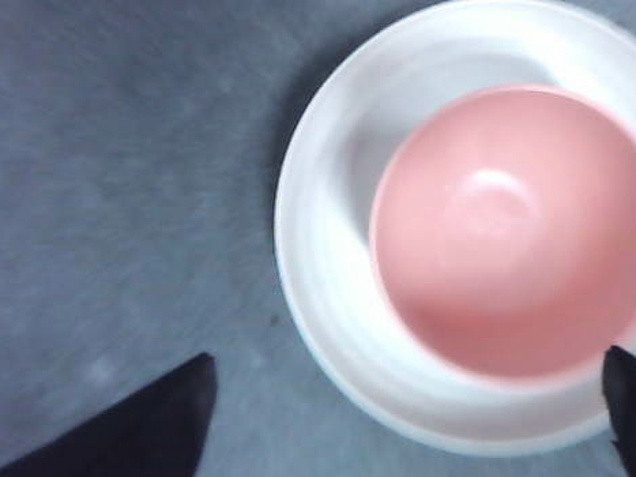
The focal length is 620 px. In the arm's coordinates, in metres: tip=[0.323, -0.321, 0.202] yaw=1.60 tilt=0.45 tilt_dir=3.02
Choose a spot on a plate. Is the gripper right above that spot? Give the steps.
Plate: pixel (460, 47)
Where the gripper would land: (394, 321)
Offset right in the image: about 0.033 m
Offset up in the image: about 0.122 m
Image right, in the arm's axes = (cos(yaw), sin(yaw)) = (cos(1.60), sin(1.60)) = (-0.029, 1.000)
Image up, in the arm's axes = (-sin(yaw), cos(yaw)) = (-1.000, -0.029)
Move = offset right * image right + offset up * image up = 0.033 * (-0.029, 1.000) + 0.122 * (-1.000, -0.029) = (-0.123, 0.029) m
New position = tip + move = (0.323, -0.321) + (-0.123, 0.029) = (0.200, -0.292) m
Distance to move = sqrt((-0.123)^2 + 0.029^2) = 0.126 m
Lined up (within 0.02 m)? 0.126 >= 0.02, so no
